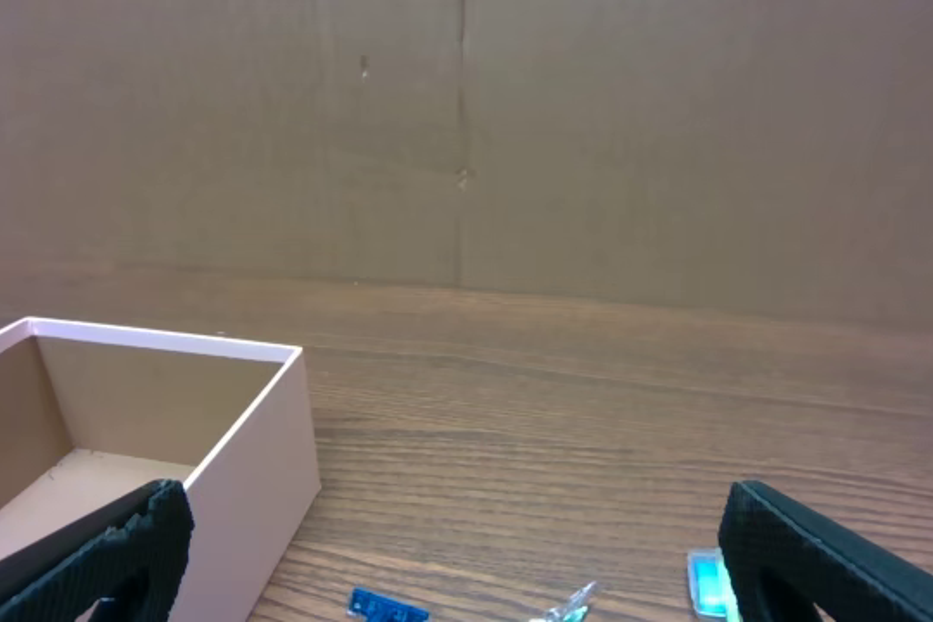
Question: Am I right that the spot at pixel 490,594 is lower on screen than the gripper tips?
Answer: yes

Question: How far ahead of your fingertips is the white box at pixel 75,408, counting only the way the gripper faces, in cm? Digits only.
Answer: 23.9

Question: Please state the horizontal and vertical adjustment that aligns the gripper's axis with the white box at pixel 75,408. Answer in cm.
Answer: left by 25.3, down by 14.6

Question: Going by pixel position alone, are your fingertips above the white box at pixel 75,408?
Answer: no

